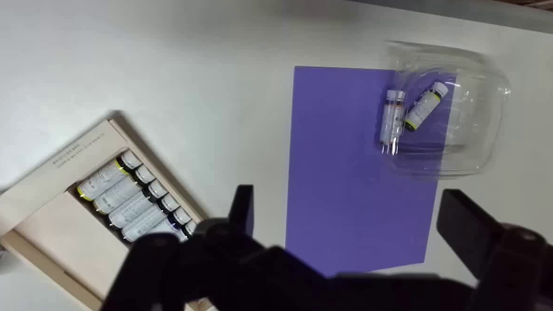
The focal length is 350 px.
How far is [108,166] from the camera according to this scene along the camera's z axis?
409 mm

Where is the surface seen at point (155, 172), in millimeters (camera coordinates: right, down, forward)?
(-147, 20, 423)

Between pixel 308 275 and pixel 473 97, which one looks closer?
pixel 308 275

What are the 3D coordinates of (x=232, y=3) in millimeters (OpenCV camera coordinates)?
(-53, -182, 416)

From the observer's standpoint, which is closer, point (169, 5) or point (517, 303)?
point (517, 303)

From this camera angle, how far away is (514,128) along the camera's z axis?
1.934 feet

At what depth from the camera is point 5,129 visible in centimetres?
38.7

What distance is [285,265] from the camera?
0.296ft

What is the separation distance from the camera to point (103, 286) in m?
0.467

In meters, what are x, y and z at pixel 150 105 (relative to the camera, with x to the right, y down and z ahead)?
(-0.153, -0.060, 0.423)

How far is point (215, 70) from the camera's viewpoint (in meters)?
0.432

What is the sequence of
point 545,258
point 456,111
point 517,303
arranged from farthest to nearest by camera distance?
1. point 456,111
2. point 545,258
3. point 517,303

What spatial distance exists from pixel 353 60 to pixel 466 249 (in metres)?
0.382

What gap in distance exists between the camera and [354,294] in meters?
0.078

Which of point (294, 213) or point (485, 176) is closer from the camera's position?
point (294, 213)

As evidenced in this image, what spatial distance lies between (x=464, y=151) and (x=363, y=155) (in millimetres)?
190

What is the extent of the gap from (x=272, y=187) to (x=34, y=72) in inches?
12.27

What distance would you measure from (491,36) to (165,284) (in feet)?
1.989

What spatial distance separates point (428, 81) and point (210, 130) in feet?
1.085

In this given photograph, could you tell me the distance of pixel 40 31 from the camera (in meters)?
0.373

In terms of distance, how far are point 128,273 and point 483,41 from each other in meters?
0.598

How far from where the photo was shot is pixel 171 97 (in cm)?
42.7

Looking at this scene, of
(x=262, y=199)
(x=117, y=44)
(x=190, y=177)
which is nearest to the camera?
(x=117, y=44)
